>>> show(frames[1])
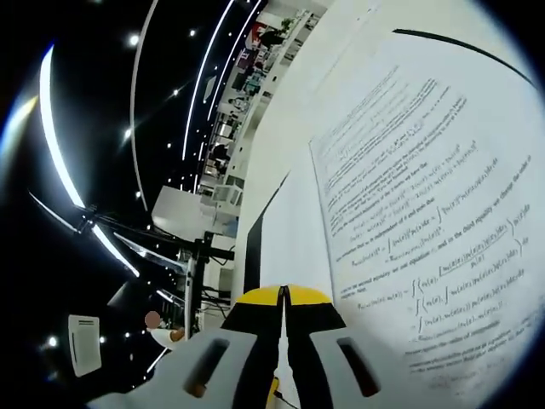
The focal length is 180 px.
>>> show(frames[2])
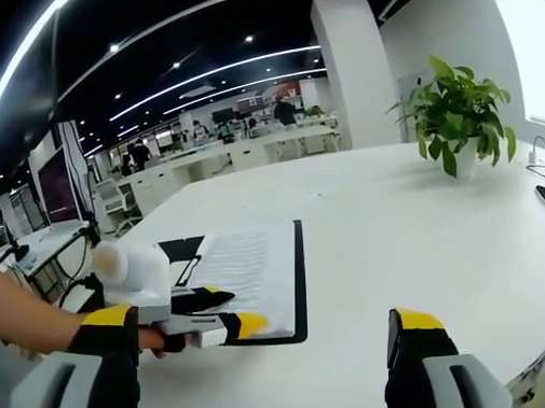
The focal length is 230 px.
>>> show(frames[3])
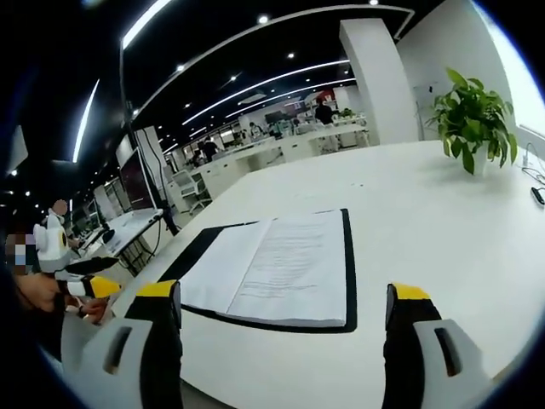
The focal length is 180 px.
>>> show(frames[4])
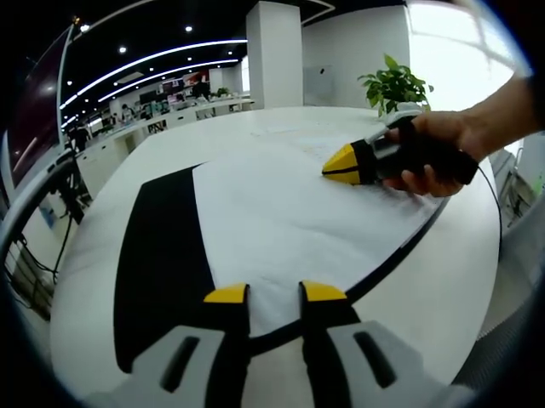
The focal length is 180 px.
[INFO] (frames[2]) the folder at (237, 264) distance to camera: 0.396 m.
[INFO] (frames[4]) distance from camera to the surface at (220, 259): 0.144 m.
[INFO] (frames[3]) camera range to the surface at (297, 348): 0.180 m.
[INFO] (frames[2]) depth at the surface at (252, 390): 0.179 m.
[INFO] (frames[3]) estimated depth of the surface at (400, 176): 0.515 m.
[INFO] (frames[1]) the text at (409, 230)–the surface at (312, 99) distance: 0.291 m.
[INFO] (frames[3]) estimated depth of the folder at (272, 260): 0.345 m.
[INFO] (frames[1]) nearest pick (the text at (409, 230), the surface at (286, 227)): The text at (409, 230).
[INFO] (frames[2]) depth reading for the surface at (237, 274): 0.368 m.
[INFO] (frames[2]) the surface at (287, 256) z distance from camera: 0.388 m.
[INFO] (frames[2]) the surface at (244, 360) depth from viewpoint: 0.219 m.
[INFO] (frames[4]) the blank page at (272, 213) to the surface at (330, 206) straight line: 0.062 m.
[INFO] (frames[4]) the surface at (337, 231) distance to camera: 0.159 m.
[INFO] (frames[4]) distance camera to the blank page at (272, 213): 0.187 m.
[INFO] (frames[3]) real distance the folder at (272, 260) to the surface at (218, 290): 0.125 m.
